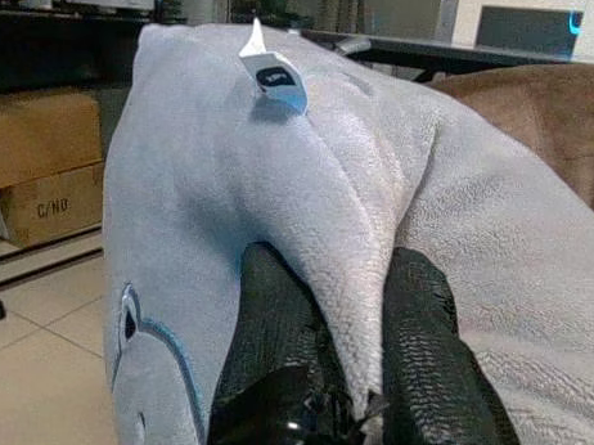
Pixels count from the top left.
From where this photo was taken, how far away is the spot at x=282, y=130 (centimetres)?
9.5 centimeters
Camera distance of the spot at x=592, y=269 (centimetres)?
11.6 centimeters
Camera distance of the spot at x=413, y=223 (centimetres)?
12.1 centimeters
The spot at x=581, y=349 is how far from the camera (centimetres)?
10.0 centimeters
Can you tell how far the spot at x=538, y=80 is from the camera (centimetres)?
57.9 centimeters
